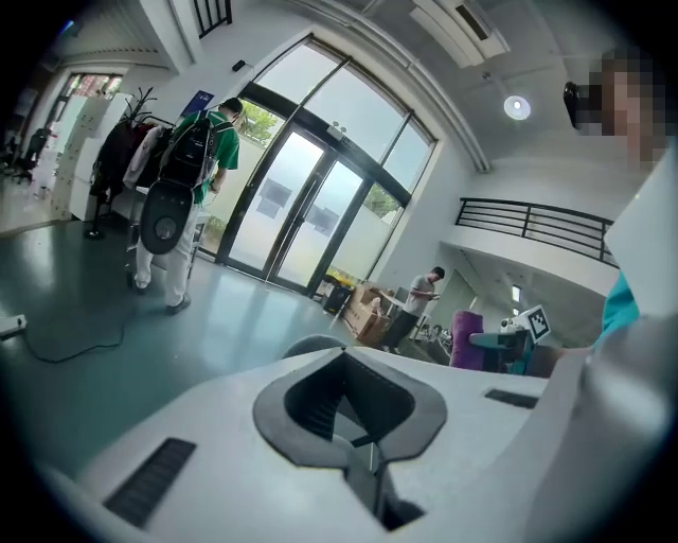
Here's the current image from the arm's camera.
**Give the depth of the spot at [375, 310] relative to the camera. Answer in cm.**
Around 233.7 cm.

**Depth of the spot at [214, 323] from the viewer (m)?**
Around 1.140 m.

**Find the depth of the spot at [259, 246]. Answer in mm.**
Around 2328 mm.

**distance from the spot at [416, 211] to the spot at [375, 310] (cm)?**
Around 204.5 cm.

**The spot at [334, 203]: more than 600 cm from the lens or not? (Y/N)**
N.

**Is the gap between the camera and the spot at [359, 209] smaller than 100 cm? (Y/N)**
N.

